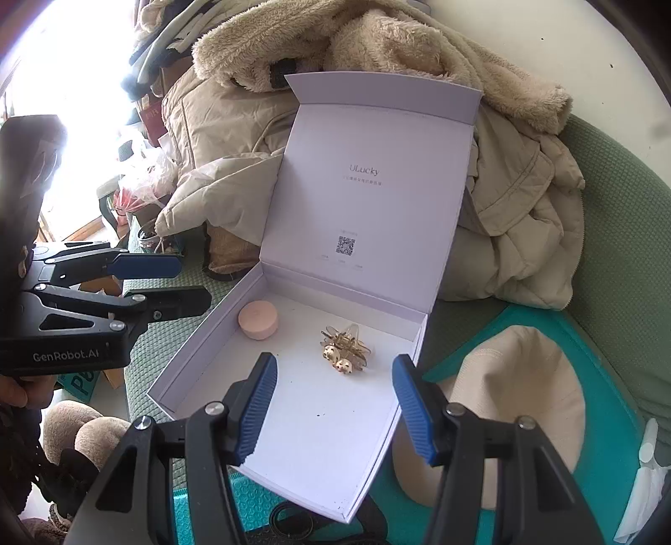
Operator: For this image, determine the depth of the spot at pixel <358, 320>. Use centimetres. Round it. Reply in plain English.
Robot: As far as I can tell, the spot at pixel <358, 320> is 32 cm from the camera.
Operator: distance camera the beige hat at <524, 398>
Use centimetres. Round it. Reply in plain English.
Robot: The range from the camera to the beige hat at <524, 398> is 22 cm.
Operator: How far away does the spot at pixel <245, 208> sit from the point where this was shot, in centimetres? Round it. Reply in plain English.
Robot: Relative to the camera, the spot at pixel <245, 208> sits at a depth of 29 cm.
